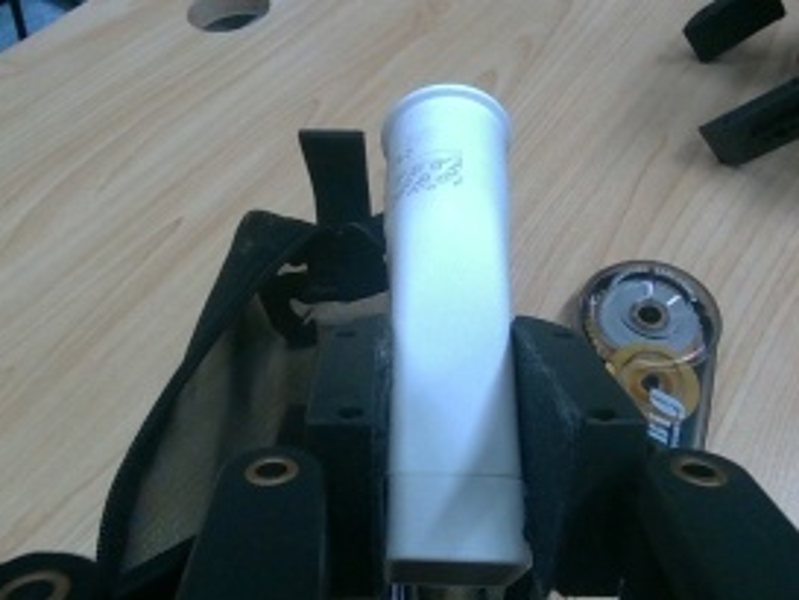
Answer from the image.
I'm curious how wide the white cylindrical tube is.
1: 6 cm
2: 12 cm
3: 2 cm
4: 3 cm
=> 3
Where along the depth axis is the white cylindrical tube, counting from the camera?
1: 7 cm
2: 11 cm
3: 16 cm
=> 2
